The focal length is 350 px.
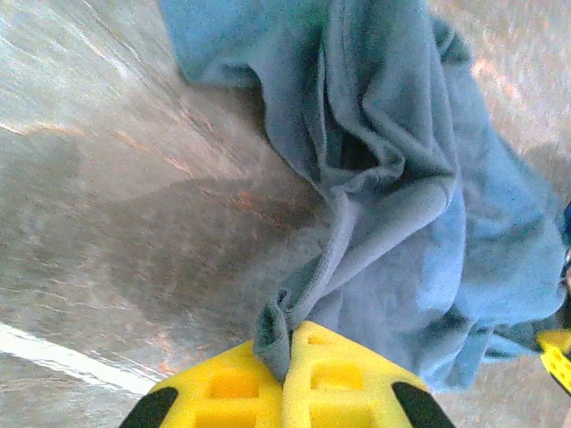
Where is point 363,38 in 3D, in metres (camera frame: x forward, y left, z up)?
(0.199, -0.047, 0.101)

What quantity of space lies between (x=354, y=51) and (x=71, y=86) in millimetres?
147

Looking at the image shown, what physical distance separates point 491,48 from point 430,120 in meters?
0.20

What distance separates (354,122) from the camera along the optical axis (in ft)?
0.68

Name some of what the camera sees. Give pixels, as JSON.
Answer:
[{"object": "blue t-shirt", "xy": [419, 205]}]

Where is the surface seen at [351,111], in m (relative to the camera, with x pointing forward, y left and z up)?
(0.208, -0.042, 0.061)

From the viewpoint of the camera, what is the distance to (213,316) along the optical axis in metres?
0.20

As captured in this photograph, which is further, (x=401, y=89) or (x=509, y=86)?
(x=509, y=86)

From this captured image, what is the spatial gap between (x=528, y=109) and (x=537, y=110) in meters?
0.02

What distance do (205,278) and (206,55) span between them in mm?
118

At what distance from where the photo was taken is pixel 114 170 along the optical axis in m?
0.16

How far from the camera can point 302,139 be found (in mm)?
215

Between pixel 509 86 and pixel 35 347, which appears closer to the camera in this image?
pixel 35 347

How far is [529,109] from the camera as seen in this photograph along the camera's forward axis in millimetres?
381

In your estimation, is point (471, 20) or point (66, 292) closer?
point (66, 292)

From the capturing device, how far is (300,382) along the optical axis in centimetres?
6.5

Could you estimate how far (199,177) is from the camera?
185 millimetres

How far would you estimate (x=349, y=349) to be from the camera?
78 millimetres
